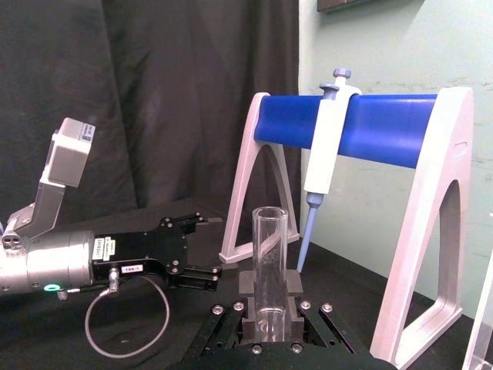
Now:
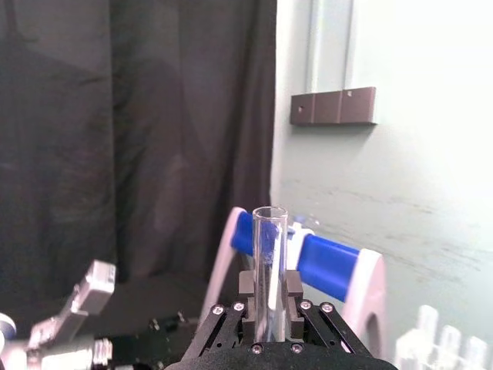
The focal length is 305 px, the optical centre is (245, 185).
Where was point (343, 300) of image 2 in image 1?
[413, 166]
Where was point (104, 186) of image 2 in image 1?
[106, 96]
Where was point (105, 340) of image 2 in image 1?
[108, 237]
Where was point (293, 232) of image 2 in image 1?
[336, 89]
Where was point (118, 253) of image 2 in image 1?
[133, 176]
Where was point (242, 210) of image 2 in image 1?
[265, 94]
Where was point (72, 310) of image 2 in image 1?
[42, 180]
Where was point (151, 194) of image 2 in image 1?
[162, 108]
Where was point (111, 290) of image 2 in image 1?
[87, 151]
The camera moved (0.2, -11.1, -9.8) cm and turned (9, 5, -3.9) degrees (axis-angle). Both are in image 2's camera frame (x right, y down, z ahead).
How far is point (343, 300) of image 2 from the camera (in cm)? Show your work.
Same point in image 1: (413, 166)
Lens distortion: small
With the camera's turn undone = (413, 166) rotated by (-9, -5, 3.9) degrees = (380, 224)
Shift in y = 224 - 300 = -76 px
Pixels from centre = 224 - 185 = 39 px
Depth = (focal length · move down - pixels from centre · move ahead) / shift = (305 · (-11.1) - 39 · (-9.8)) / (-76) = (-3385.5 - (-382.2)) / (-76) = -3003.3 / (-76) = 39.5 cm
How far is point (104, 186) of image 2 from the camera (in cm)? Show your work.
Same point in image 1: (106, 96)
Lens distortion: small
With the camera's turn undone = (106, 96) rotated by (-9, -5, 3.9) degrees = (83, 133)
Shift in y = 133 - 186 = -53 px
Pixels from centre = 133 - 185 = -52 px
Depth = (focal length · move down - pixels from centre · move ahead) / shift = (305 · (-11.1) - (-52) · (-9.8)) / (-53) = (-3385.5 - 509.6) / (-53) = -3895.1 / (-53) = 73.5 cm
